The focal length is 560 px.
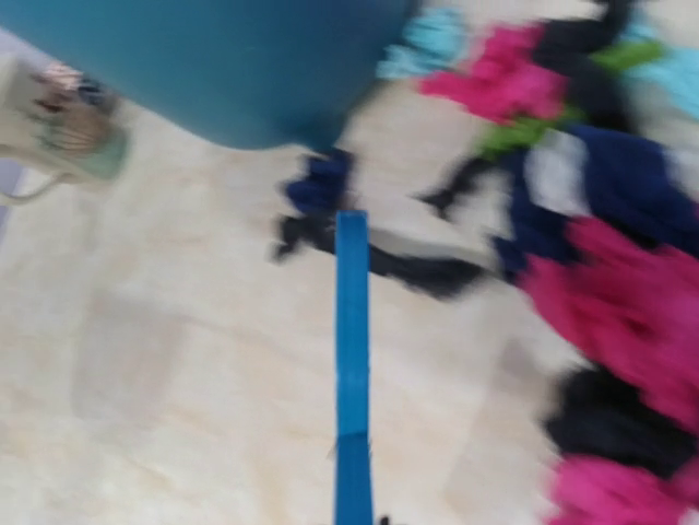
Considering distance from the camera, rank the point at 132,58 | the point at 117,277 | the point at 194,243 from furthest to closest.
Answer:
the point at 117,277
the point at 194,243
the point at 132,58

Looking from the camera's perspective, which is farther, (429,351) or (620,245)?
(429,351)

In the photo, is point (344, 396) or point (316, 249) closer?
point (344, 396)

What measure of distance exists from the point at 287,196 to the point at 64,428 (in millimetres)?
292

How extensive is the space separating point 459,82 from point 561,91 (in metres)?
0.084

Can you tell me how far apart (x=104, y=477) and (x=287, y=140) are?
0.290 m

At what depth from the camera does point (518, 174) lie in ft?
0.876

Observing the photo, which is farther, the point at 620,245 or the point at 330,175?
the point at 330,175

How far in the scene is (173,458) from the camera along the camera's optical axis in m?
0.362

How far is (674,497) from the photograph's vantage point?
0.184 m

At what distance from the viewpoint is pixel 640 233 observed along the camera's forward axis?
0.225m

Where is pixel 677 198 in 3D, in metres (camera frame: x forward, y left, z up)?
(0.206, -0.136, 0.026)

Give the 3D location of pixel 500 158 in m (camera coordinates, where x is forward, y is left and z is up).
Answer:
(0.281, -0.081, 0.054)

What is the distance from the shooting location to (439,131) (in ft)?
1.072

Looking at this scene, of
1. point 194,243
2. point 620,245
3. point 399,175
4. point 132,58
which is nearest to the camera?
point 620,245

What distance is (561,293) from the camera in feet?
0.733

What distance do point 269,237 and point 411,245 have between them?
0.109 m

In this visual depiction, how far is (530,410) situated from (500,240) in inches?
3.33

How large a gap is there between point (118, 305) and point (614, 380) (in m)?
0.387

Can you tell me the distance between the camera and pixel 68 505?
1.347 feet

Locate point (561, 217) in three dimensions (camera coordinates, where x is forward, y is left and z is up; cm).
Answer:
(25.0, -10.2, 2.1)

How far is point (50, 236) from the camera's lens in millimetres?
568

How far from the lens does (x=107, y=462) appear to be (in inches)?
15.71
